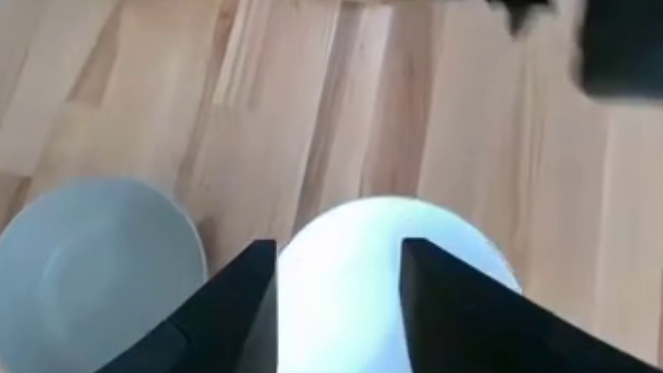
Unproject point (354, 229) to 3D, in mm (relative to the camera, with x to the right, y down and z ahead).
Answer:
(15, 29, 445)

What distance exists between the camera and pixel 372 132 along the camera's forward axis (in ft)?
1.630

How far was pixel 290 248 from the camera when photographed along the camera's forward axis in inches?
17.02

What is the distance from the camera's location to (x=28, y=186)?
0.493 m

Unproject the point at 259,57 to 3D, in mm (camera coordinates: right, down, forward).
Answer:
(-60, -108, 517)

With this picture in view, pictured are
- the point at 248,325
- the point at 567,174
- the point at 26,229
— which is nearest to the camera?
the point at 248,325

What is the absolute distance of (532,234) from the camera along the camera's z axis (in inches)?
18.59

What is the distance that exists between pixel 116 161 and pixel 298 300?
18.6 cm

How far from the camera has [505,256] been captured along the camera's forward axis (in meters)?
0.469

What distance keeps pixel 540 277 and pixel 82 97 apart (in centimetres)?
38.8

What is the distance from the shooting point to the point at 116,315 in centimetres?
45.4

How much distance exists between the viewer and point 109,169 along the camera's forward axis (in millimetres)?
495

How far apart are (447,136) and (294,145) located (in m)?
0.119

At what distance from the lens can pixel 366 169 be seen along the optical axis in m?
0.489

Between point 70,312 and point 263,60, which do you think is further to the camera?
point 263,60

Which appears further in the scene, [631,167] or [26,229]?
[631,167]

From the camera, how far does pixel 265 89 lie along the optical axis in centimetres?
50.9

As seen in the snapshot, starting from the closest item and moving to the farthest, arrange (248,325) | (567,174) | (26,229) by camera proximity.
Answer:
1. (248,325)
2. (26,229)
3. (567,174)

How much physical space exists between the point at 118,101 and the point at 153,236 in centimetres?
12.7

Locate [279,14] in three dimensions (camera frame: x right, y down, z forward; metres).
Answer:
(-0.045, -0.147, 0.527)

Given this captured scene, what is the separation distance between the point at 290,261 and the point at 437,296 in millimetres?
355

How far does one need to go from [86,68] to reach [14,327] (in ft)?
0.724
